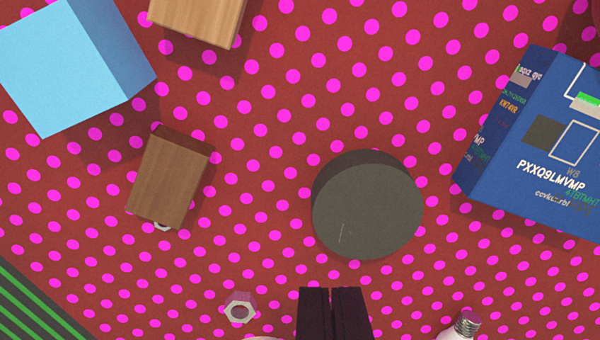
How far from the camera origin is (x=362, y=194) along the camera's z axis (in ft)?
0.647

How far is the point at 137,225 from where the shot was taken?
0.730 feet

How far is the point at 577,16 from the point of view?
0.603 feet

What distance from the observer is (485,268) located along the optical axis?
0.241m

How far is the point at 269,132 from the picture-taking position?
0.202 m

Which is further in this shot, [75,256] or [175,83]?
[75,256]

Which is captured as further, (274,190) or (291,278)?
(291,278)

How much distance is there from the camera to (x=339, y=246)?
0.210m

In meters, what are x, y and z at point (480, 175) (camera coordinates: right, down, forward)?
(0.082, 0.002, 0.191)

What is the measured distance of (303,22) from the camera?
182 millimetres

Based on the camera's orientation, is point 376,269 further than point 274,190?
Yes

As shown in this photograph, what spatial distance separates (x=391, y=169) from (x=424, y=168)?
0.030m

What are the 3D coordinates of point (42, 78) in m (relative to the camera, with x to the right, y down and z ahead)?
(-0.093, -0.033, 0.151)

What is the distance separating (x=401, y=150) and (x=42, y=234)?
0.193m

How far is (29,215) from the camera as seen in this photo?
218mm

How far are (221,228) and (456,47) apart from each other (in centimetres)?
14.6

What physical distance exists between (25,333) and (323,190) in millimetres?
1317
